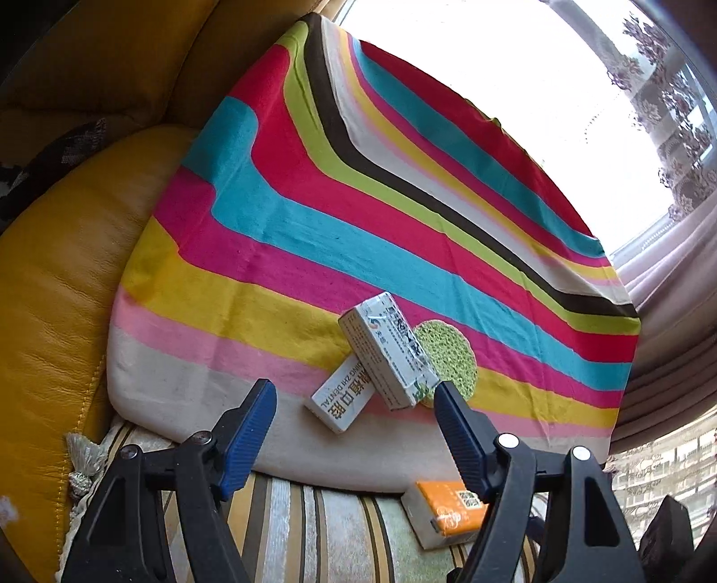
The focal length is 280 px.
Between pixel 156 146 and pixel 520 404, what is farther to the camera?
pixel 520 404

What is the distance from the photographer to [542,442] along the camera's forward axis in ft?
0.843

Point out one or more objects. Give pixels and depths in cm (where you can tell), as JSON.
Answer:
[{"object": "white dental box", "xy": [341, 398], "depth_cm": 16.6}, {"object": "striped cloth", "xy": [313, 232], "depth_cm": 23.9}, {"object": "round green sponge", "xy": [449, 358], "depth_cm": 22.3}, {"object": "yellow leather sofa", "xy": [58, 292]}, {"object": "white-and-blue carton", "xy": [390, 354], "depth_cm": 16.6}]

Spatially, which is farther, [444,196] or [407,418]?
[444,196]

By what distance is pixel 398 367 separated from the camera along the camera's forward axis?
0.166 meters

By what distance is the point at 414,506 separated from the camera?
6.05 inches

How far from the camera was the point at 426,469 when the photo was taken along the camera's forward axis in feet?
0.603

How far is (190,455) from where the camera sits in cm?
6.2

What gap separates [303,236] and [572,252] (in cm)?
70.6

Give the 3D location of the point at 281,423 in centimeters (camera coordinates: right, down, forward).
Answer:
(-4.4, 7.0, 15.7)

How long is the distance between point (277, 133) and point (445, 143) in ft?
1.263

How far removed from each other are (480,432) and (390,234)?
244mm

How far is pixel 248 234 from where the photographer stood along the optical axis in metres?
0.206

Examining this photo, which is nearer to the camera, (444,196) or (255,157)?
(255,157)

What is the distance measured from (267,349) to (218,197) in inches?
4.41

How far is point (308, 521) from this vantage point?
120mm

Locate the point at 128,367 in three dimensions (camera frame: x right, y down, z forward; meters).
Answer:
(-0.136, 0.034, 0.124)

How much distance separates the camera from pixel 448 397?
0.097m
